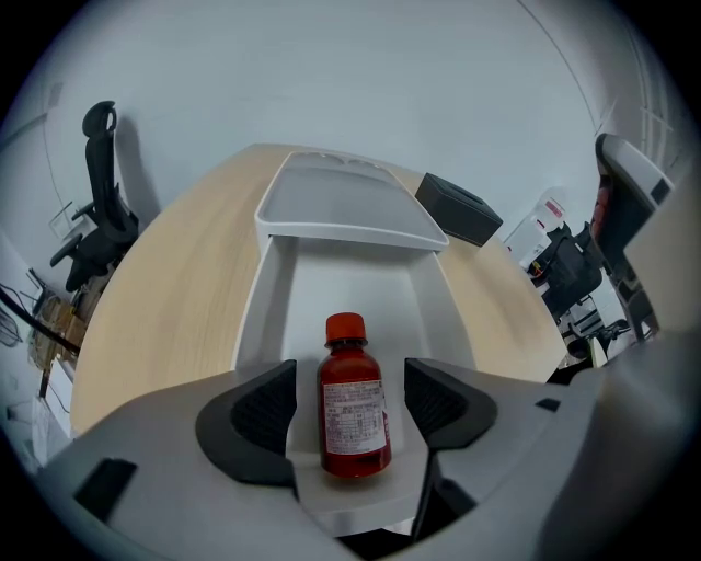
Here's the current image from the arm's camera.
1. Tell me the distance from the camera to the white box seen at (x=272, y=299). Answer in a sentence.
Looking through the camera, the white box seen at (x=272, y=299) is about 13.2 centimeters away.
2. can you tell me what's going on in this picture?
a gripper is reaching toward a reddish-brown bottle with an orange cap that's in an open white drawer, with a dark box and office chairs further back.
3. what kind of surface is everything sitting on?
it's a light wood-look table top in a room with pale walls.
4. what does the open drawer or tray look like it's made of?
white plastic
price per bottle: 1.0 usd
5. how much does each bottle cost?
each bottle costs 1.0 usd.
